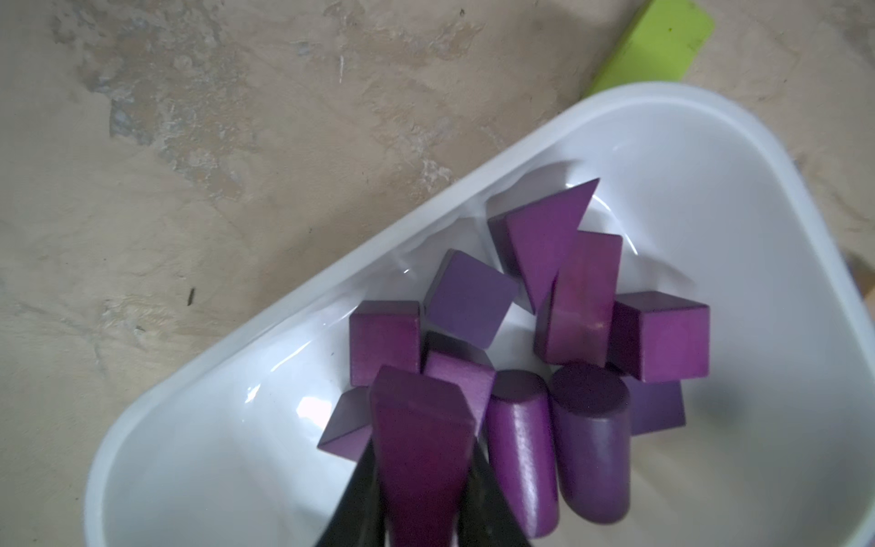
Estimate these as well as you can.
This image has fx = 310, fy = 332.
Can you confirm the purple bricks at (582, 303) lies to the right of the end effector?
Yes
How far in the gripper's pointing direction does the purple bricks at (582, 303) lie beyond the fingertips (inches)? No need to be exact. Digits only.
2
